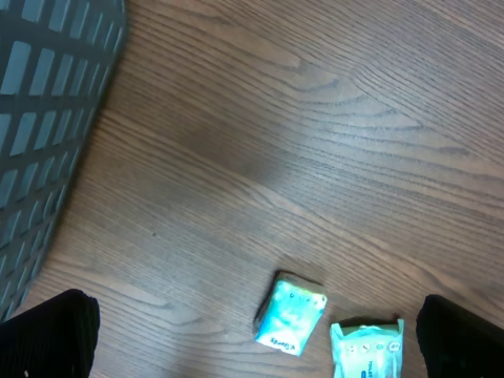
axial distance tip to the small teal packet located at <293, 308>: 18.1 centimetres.
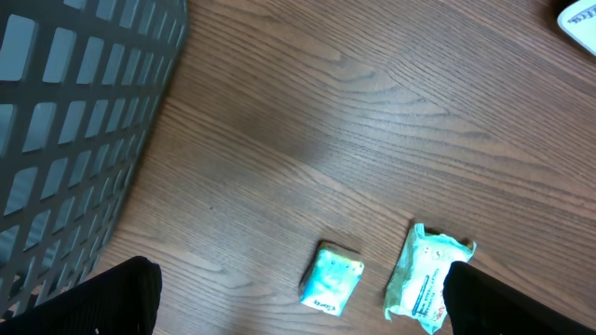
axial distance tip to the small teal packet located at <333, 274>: 18.0 centimetres.
